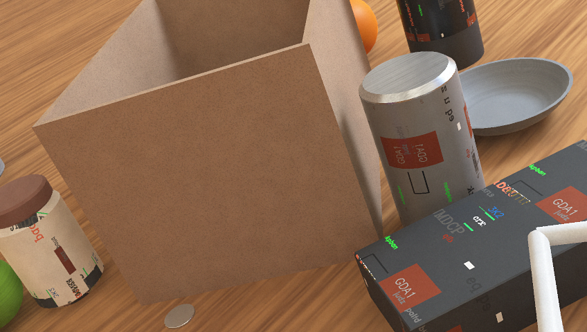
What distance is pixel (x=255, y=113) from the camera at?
The distance between the camera and pixel (x=255, y=113) comes out to 43.3 cm.
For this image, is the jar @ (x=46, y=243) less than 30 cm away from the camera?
no
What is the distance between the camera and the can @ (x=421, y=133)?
The camera sees the can @ (x=421, y=133) at a depth of 42.6 cm.
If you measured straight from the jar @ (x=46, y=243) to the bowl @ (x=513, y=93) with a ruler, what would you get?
The jar @ (x=46, y=243) and the bowl @ (x=513, y=93) sit about 42.6 cm from each other.
